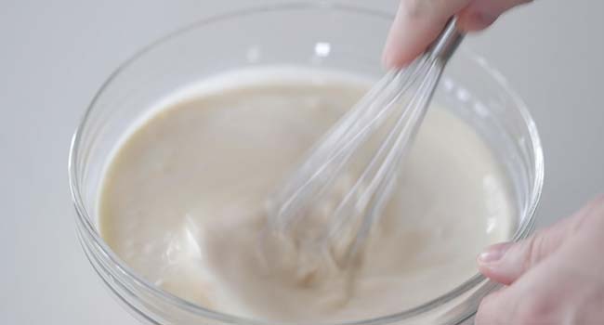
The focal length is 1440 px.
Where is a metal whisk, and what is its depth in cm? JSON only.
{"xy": [354, 167], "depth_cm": 66.7}
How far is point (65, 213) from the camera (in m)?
0.677
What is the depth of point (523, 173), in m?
0.670
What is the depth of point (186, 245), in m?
0.622
